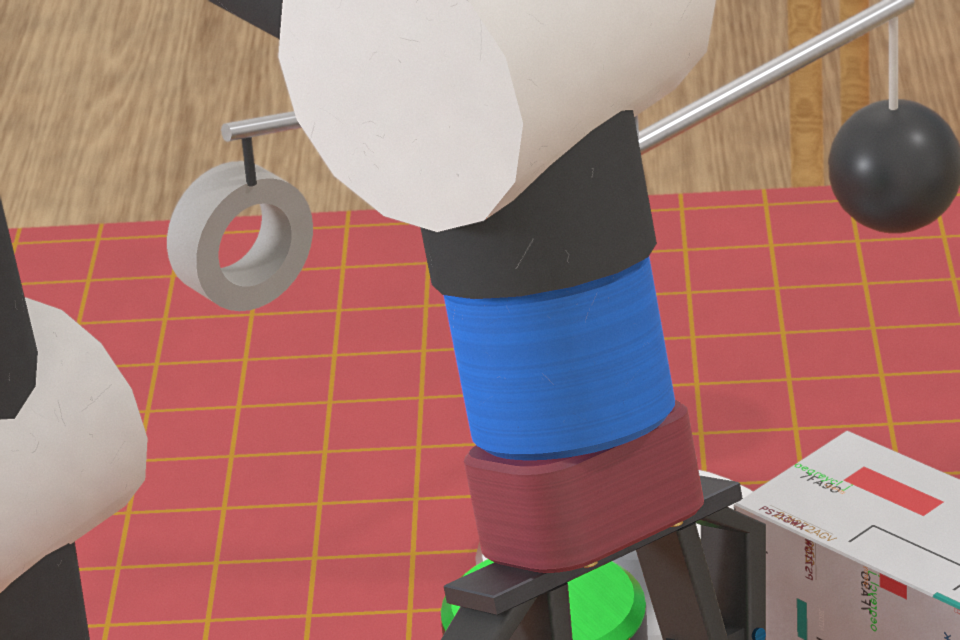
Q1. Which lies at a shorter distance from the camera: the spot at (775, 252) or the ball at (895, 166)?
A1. The ball at (895, 166)

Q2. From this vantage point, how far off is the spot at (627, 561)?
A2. 136cm

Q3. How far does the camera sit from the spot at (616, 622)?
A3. 116cm

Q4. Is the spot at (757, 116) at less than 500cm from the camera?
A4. Yep

